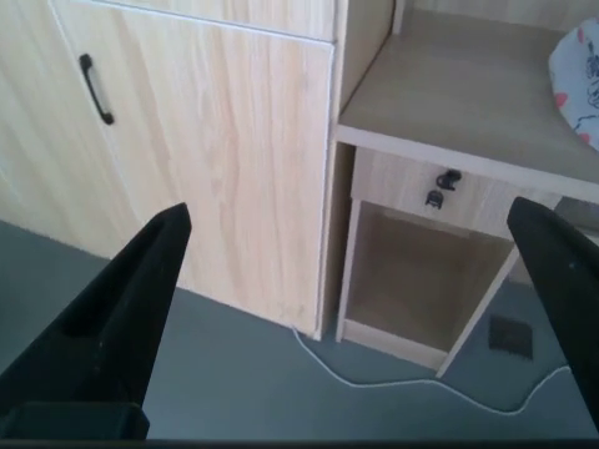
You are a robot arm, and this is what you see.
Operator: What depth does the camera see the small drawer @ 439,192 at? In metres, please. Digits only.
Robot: 0.550
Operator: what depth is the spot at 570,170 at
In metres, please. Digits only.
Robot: 0.481
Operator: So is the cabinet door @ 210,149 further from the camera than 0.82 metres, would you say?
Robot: nope
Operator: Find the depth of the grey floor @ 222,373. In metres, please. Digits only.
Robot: 0.946
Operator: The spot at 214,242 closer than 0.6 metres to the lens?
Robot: nope
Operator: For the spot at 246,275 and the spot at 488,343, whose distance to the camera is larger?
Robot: spot at 488,343
